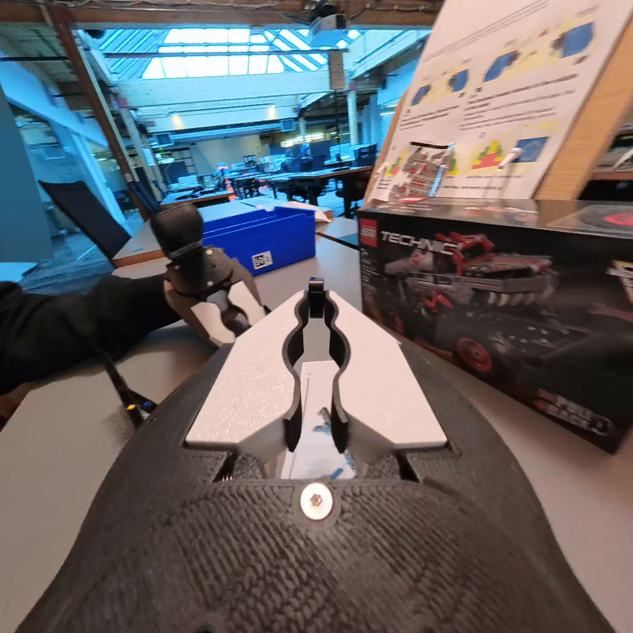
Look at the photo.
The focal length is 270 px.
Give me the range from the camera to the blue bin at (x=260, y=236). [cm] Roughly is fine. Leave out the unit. 54
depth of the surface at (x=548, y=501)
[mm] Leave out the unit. 162
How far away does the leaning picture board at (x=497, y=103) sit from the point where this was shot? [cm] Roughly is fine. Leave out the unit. 31
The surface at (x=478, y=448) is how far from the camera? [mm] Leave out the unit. 62
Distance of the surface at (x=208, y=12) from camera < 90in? No
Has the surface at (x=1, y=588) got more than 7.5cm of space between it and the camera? Yes
